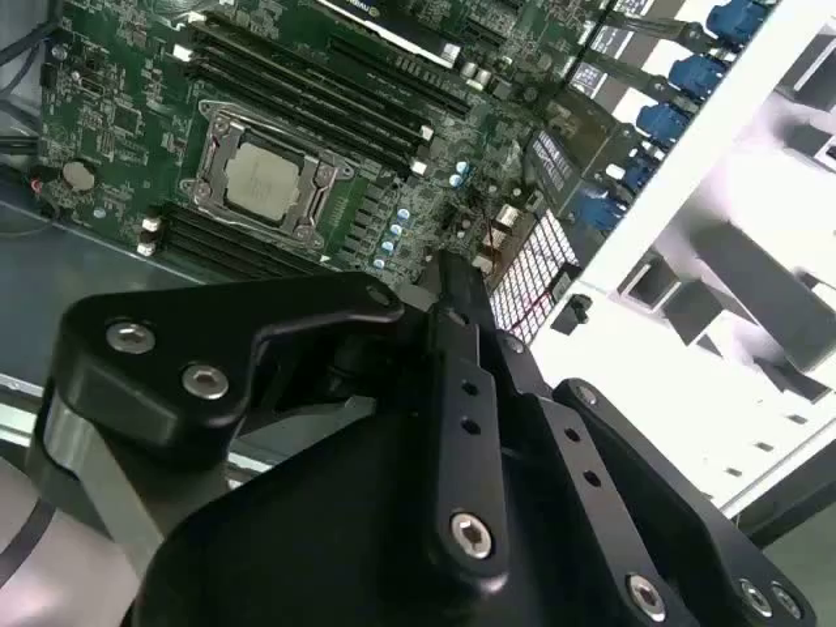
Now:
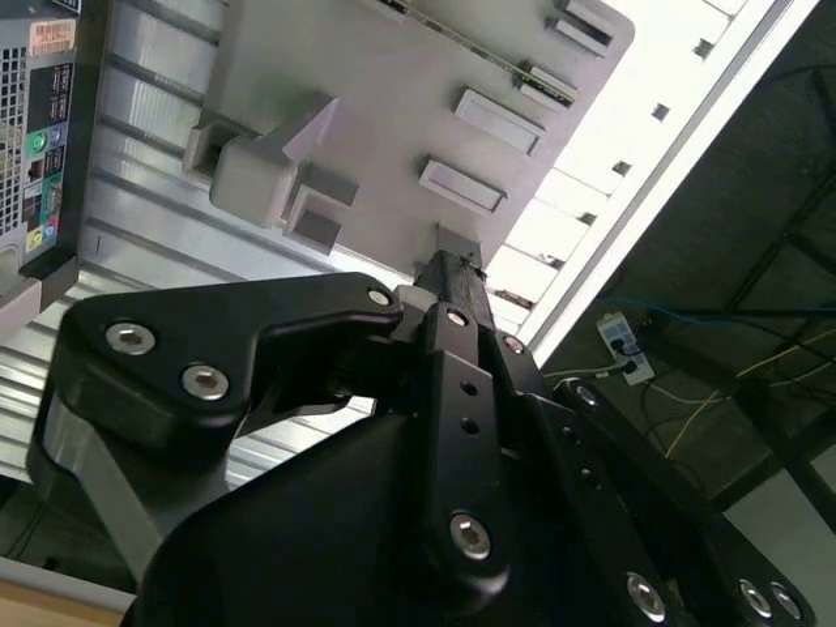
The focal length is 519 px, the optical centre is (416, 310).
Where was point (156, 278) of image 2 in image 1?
hidden
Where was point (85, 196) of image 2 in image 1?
hidden
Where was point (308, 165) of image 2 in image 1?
[696, 282]
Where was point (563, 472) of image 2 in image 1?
on the gripper
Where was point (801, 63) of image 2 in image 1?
out of view
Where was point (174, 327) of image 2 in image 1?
on the gripper
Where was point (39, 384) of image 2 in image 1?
hidden
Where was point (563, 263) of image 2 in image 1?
out of view
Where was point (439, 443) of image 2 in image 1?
on the gripper
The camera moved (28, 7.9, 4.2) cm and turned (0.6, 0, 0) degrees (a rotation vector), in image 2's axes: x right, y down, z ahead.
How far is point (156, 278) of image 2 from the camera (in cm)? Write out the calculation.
In image 1: hidden, so can't triangulate
Depth by eye ≈ 40.1 cm
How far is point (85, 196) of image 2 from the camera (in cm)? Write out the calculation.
In image 1: hidden, so can't triangulate
Depth by eye ≈ 34.9 cm
